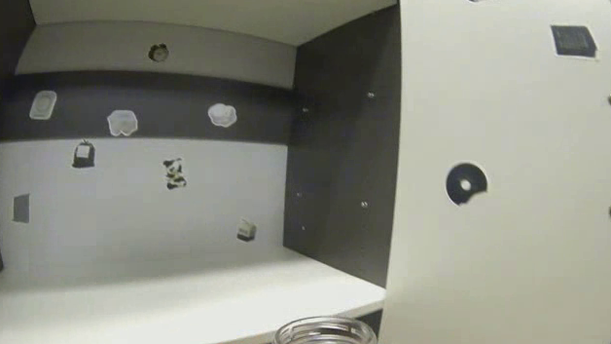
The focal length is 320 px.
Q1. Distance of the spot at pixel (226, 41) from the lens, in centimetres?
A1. 46.3

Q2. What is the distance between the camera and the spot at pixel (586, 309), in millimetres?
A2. 133

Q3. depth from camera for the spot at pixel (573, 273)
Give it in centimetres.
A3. 15.1

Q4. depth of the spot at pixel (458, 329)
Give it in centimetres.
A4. 22.3

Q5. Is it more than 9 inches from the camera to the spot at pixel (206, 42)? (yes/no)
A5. yes

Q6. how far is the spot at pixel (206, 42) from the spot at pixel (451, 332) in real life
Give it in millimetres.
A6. 546

